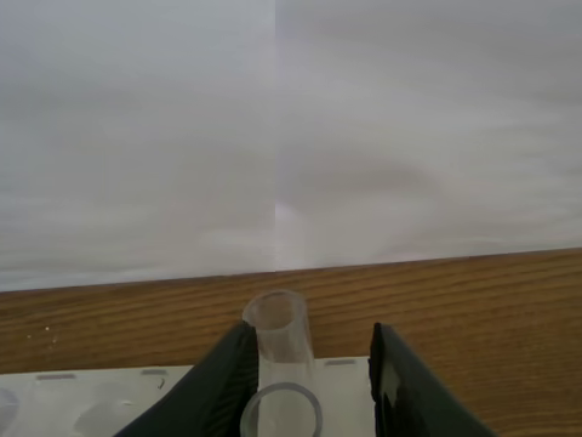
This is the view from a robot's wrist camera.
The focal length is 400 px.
- Which is farther out, pixel <570, 345> or pixel <22, 68>?
= pixel <570, 345>
- Depth reading at pixel <33, 289>? (Unit: cm) No need to be exact. Just the number.
= 29
- Compare the depth of pixel <327, 268> and pixel <398, 90>. Which is farther?
= pixel <327, 268>
- Give the 3D distance separating pixel <164, 245> and pixel <33, 289>. (Unit: cm) No need to be exact. Just the number.
= 11
- Can you tell me whether pixel <164, 245> or pixel <30, 95> is closer to the camera?
= pixel <30, 95>
